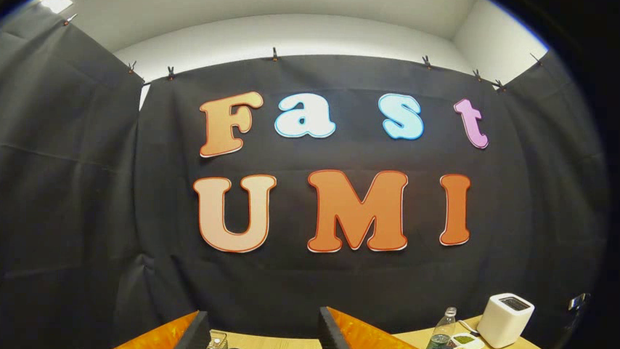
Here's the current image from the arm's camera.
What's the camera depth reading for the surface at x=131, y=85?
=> Approximately 841 millimeters.
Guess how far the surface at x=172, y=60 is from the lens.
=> Approximately 1333 millimeters.
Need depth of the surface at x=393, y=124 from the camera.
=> Approximately 881 millimeters.
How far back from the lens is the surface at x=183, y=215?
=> Approximately 807 millimeters.
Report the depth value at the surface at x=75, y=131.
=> Approximately 462 millimeters.
